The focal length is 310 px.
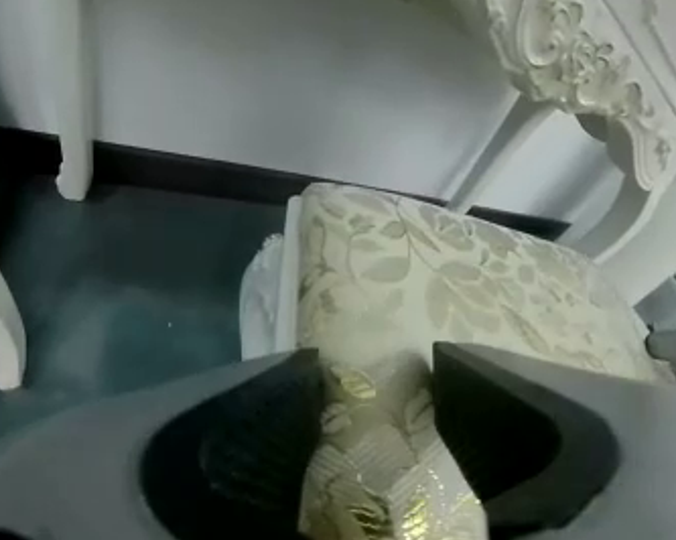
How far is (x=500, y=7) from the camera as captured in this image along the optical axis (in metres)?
0.115

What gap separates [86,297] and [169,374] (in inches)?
7.66

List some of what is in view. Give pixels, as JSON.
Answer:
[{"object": "stool", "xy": [461, 287]}]

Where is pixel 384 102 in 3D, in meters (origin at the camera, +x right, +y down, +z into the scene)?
(0.098, -0.357, 0.586)

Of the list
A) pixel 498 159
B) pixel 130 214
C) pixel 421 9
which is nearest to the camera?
pixel 421 9

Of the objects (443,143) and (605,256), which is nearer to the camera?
(605,256)

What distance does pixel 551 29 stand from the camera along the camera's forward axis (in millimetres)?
128

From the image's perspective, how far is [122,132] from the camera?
20.23 inches

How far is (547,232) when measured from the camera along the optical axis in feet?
3.947

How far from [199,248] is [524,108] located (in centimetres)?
80.1

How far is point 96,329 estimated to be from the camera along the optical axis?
439mm

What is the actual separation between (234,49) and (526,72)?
0.486 metres

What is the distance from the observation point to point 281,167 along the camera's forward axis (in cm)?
67.7

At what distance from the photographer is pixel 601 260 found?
49.1 cm

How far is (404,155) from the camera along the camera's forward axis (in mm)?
724

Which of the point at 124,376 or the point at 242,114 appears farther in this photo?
the point at 242,114

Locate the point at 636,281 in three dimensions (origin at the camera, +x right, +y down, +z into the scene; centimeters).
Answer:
(99.6, 9.0, 78.7)

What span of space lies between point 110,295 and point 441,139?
2.593ft
